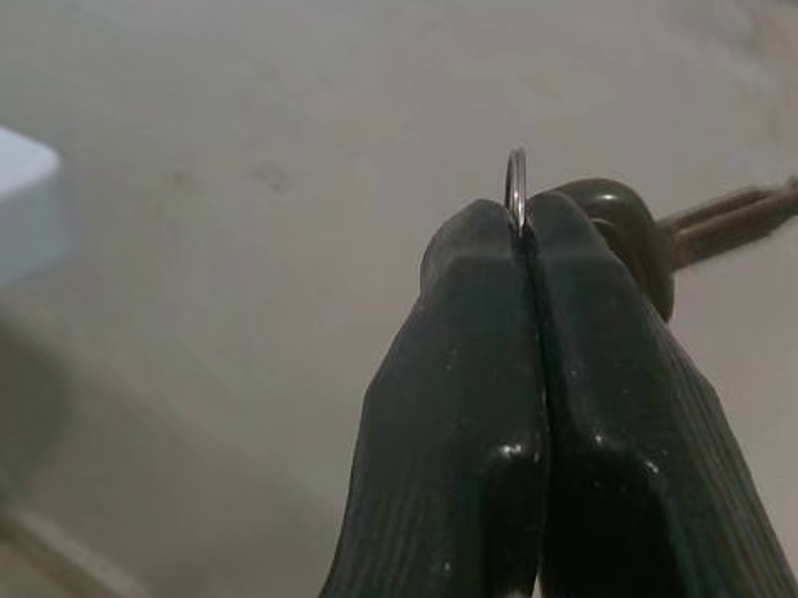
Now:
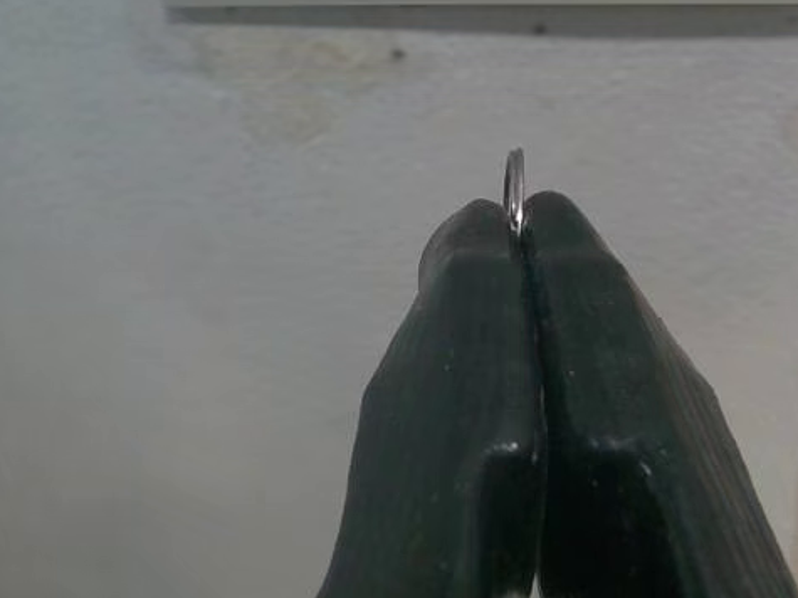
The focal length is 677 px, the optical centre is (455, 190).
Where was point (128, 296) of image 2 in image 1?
hidden
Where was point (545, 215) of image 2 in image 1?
on the gripper
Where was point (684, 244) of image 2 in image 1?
out of view
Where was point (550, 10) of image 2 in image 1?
out of view
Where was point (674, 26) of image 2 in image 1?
out of view
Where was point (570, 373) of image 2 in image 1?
on the gripper
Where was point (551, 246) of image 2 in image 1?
on the gripper
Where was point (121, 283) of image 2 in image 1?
hidden
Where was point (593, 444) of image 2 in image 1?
on the gripper
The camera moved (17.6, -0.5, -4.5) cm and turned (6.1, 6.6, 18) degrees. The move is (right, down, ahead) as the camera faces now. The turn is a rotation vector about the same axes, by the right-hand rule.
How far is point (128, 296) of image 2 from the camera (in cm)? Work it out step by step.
Match in image 1: hidden, so can't triangulate
Depth by eye ≈ 35.4 cm
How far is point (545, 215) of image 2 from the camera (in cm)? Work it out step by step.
Match in image 1: it moves with the camera, so can't triangulate
Depth by eye ≈ 8.6 cm
